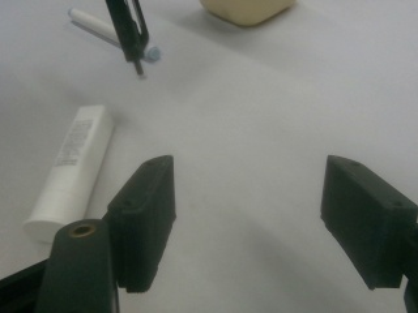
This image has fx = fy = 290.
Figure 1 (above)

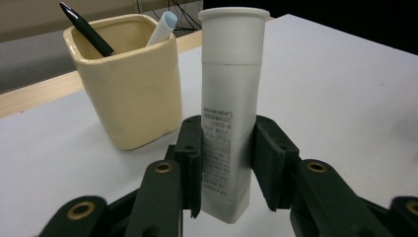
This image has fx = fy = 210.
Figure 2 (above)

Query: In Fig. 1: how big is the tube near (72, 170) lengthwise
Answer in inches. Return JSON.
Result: {"estimate_in": 3.5}
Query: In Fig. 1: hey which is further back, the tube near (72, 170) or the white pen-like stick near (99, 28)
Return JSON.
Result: {"estimate": "white pen-like stick"}
